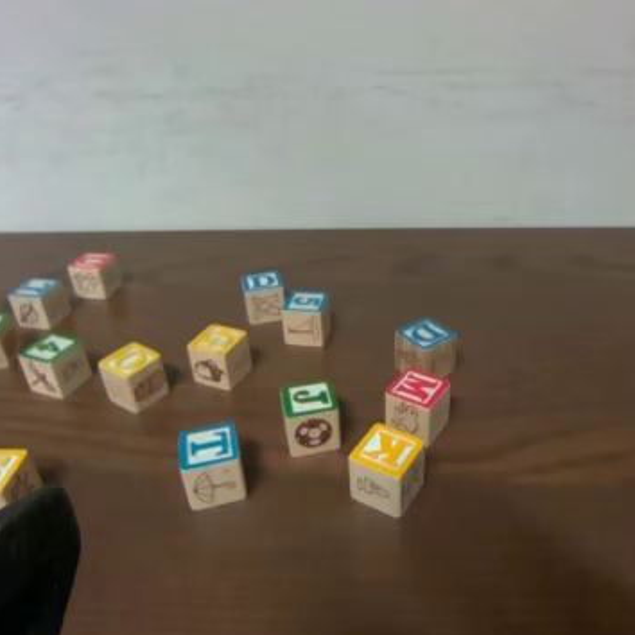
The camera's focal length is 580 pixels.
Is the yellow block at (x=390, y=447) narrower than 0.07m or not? Yes
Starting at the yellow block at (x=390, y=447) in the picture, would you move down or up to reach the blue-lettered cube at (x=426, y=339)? Up
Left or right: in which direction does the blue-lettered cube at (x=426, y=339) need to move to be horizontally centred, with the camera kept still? Left
